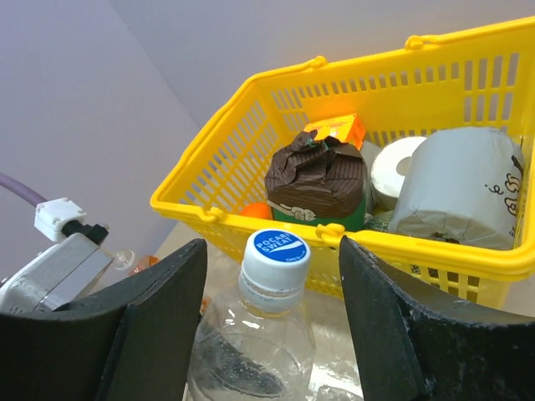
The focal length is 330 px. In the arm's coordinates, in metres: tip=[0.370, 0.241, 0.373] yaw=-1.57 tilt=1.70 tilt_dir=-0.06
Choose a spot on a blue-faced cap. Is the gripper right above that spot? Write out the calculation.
Blue-faced cap: pixel (279, 245)
Going straight down, the gripper lands at: (271, 245)
Offset right in the picture ≈ 0.004 m
Offset up in the picture ≈ -0.002 m
Picture right, in the arm's axes = (cos(yaw), sin(yaw)) = (cos(-1.57), sin(-1.57)) = (0.001, -1.000)
Picture up, in the arm's axes = (-sin(yaw), cos(yaw)) = (1.000, 0.001)
Move = offset right × picture right + offset up × picture up = 0.004 × (0.001, -1.000) + (-0.002) × (1.000, 0.001) = (-0.002, -0.004) m
New position = tip + move = (0.370, 0.241) + (-0.002, -0.004) = (0.368, 0.237) m
Distance to move = √((-0.002)² + (-0.004)²) = 0.004 m
Lined up (within 0.02 m)? 0.004 < 0.02, so yes
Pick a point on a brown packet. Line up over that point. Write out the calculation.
Brown packet: pixel (315, 180)
Going straight down, the gripper lands at: (271, 245)
Offset right in the picture ≈ -0.003 m
Offset up in the picture ≈ 0.168 m
Picture right, in the arm's axes = (cos(yaw), sin(yaw)) = (cos(-1.57), sin(-1.57)) = (0.001, -1.000)
Picture up, in the arm's axes = (-sin(yaw), cos(yaw)) = (1.000, 0.001)
Move = offset right × picture right + offset up × picture up = -0.003 × (0.001, -1.000) + 0.168 × (1.000, 0.001) = (0.168, 0.003) m
New position = tip + move = (0.370, 0.241) + (0.168, 0.003) = (0.538, 0.244) m
Distance to move = √(0.168² + 0.003²) = 0.168 m
Lined up before the move (within 0.02 m)? 0.168 ≥ 0.02, so no
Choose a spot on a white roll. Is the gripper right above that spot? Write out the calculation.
White roll: pixel (394, 171)
Going straight down, the gripper lands at: (271, 245)
Offset right in the picture ≈ 0.081 m
Offset up in the picture ≈ 0.284 m
Picture right, in the arm's axes = (cos(yaw), sin(yaw)) = (cos(-1.57), sin(-1.57)) = (0.001, -1.000)
Picture up, in the arm's axes = (-sin(yaw), cos(yaw)) = (1.000, 0.001)
Move = offset right × picture right + offset up × picture up = 0.081 × (0.001, -1.000) + 0.284 × (1.000, 0.001) = (0.284, -0.081) m
New position = tip + move = (0.370, 0.241) + (0.284, -0.081) = (0.654, 0.160) m
Distance to move = √(0.284² + (-0.081)²) = 0.295 m
Lined up (within 0.02 m)? 0.295 ≥ 0.02, so no
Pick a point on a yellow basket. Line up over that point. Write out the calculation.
Yellow basket: pixel (443, 251)
Going straight down, the gripper lands at: (271, 245)
Offset right in the picture ≈ 0.078 m
Offset up in the picture ≈ 0.050 m
Picture right, in the arm's axes = (cos(yaw), sin(yaw)) = (cos(-1.57), sin(-1.57)) = (0.001, -1.000)
Picture up, in the arm's axes = (-sin(yaw), cos(yaw)) = (1.000, 0.001)
Move = offset right × picture right + offset up × picture up = 0.078 × (0.001, -1.000) + 0.050 × (1.000, 0.001) = (0.050, -0.078) m
New position = tip + move = (0.370, 0.241) + (0.050, -0.078) = (0.420, 0.163) m
Distance to move = √(0.050² + (-0.078)²) = 0.093 m
Lined up before the move (within 0.02 m)? 0.093 ≥ 0.02, so no
